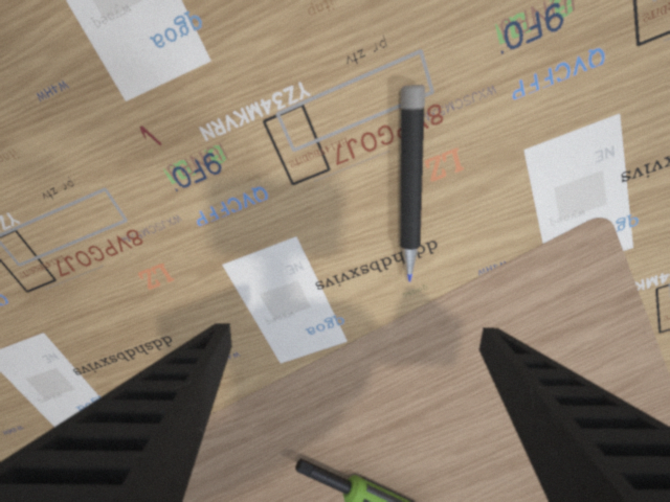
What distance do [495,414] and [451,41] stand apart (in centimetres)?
23.7

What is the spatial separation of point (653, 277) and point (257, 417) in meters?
0.263

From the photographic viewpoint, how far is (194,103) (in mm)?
191

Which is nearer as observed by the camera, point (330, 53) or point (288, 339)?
point (330, 53)

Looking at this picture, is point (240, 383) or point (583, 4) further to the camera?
point (240, 383)

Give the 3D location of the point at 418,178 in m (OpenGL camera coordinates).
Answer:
(0.041, 0.036, -0.196)

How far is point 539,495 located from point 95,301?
1.153 ft

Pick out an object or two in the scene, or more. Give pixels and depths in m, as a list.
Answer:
- screwdriver (350, 485): 0.291 m
- pen (411, 172): 0.195 m

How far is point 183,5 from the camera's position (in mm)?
174

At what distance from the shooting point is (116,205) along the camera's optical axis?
0.213m

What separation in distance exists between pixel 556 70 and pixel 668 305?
0.530 feet

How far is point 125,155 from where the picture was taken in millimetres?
202

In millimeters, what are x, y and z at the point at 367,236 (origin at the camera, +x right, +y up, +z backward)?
(18, 8, -221)

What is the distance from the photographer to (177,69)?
185mm

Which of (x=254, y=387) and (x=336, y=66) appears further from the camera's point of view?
(x=254, y=387)

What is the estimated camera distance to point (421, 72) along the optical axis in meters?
0.186

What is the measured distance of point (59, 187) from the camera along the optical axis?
209mm

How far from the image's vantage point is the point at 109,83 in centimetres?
18.8
